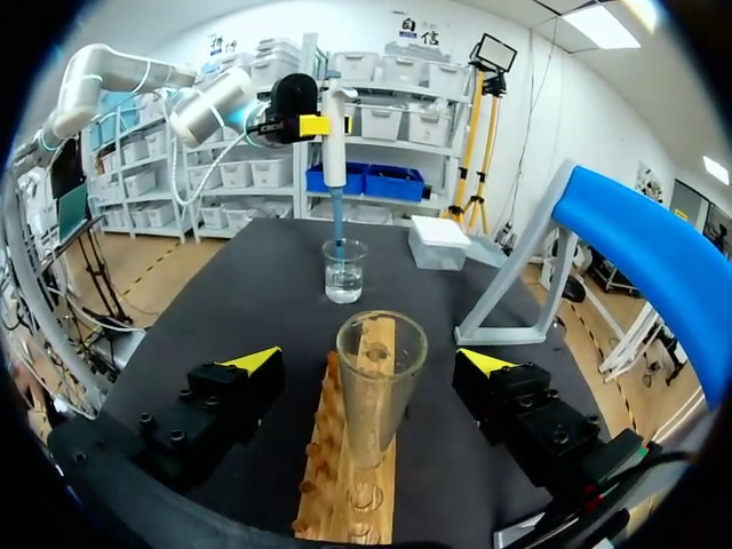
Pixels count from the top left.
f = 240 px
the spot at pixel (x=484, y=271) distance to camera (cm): 48.7
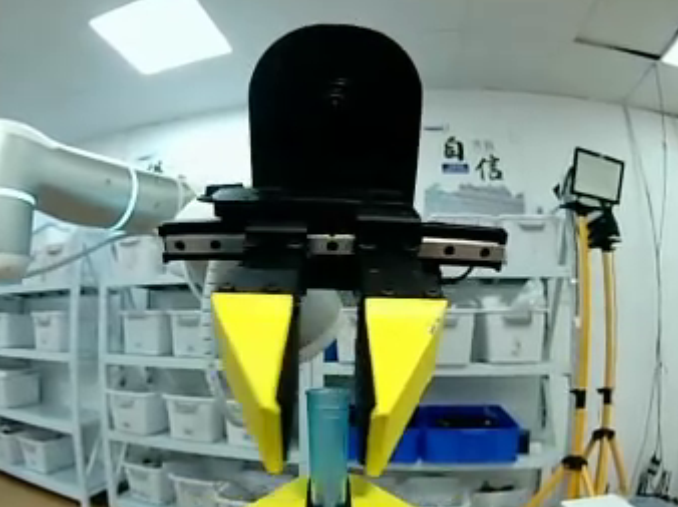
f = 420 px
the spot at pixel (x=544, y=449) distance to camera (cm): 162.9
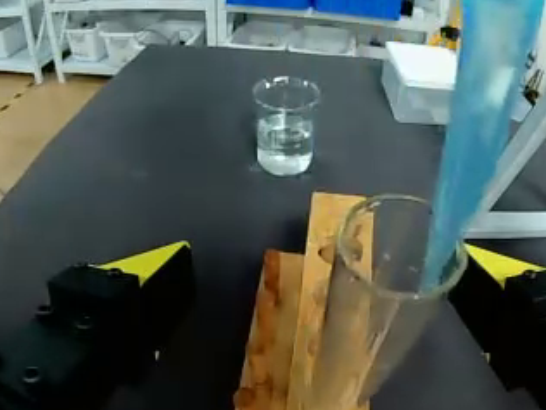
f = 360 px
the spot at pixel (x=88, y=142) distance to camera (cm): 40.8
